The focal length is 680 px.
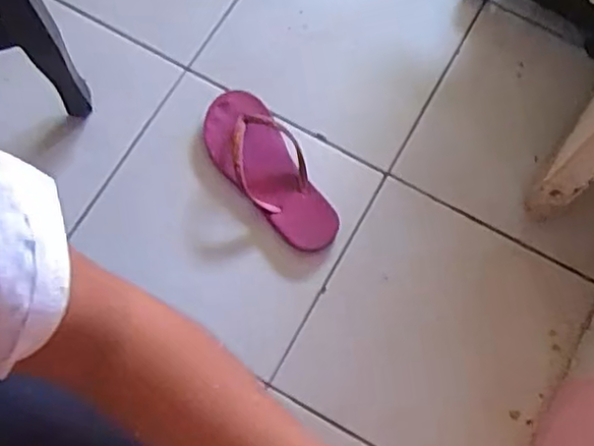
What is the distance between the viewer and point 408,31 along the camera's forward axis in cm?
97.6

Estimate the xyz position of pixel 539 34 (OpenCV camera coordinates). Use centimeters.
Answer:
(34.5, -26.9, 95.4)

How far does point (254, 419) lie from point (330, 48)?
0.695 metres

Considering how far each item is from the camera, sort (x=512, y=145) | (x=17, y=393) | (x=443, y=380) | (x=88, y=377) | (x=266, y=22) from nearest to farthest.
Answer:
(x=88, y=377) < (x=17, y=393) < (x=443, y=380) < (x=512, y=145) < (x=266, y=22)

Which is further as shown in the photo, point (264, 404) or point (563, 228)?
point (563, 228)

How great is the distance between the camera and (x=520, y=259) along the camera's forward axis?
84.1cm

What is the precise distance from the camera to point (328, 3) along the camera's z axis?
989 millimetres

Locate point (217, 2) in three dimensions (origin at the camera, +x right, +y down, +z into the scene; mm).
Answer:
(-118, -326, 1005)

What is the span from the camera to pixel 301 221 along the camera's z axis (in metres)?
0.843

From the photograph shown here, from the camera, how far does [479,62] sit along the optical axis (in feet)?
3.117

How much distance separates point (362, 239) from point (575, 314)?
27.2 centimetres

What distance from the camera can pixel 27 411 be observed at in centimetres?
56.4

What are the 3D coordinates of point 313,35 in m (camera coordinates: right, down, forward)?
(0.025, -0.274, 0.987)

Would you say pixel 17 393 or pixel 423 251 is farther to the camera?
pixel 423 251

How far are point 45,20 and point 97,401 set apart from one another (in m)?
0.436

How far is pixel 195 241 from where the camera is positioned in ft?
2.763

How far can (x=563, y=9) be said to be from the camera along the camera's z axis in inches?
36.79

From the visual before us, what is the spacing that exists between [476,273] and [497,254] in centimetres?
3.8

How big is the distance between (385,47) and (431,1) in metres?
0.092

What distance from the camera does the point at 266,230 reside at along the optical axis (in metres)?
0.847

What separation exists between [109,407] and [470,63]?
0.733 metres

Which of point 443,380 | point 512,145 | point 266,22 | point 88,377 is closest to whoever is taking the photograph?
point 88,377

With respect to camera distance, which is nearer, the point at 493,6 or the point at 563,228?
the point at 563,228
